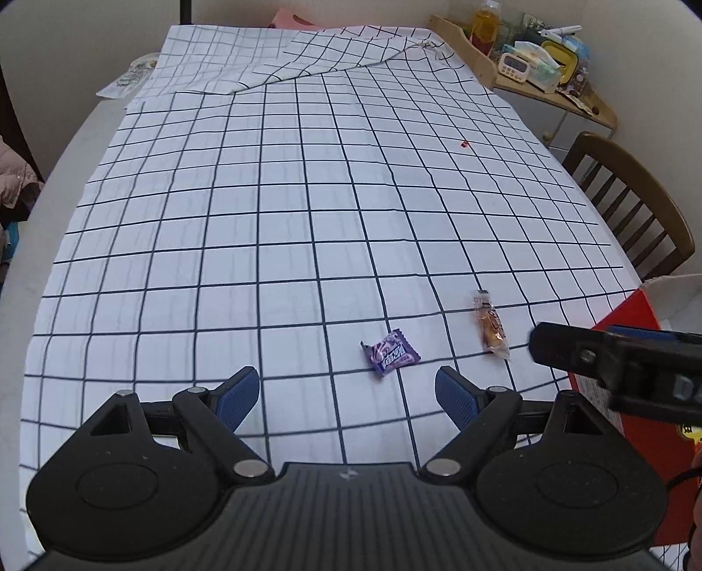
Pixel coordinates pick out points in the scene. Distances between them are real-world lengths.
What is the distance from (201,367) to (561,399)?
0.212m

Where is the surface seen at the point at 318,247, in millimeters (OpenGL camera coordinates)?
(-25, 39, -278)

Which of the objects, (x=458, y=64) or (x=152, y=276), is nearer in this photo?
(x=152, y=276)

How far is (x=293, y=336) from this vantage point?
233 millimetres

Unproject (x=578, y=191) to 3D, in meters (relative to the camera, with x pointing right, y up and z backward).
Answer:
(0.377, 0.166, -0.419)

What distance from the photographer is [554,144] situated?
0.750 m

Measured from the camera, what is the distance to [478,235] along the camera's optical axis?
318 mm

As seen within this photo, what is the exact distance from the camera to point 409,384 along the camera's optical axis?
226mm

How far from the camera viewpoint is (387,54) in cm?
54.9

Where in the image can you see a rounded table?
(57, 185)

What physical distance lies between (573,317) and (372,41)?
665mm

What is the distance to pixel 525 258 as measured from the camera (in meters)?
0.314

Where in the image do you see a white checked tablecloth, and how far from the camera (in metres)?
(306, 197), 0.308 metres

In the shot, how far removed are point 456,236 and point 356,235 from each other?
0.103m

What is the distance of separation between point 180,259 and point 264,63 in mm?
453

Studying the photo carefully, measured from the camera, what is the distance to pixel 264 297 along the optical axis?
0.245m

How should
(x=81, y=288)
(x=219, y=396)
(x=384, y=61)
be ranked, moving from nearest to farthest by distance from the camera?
(x=219, y=396) → (x=81, y=288) → (x=384, y=61)

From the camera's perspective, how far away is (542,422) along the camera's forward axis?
8.3 cm
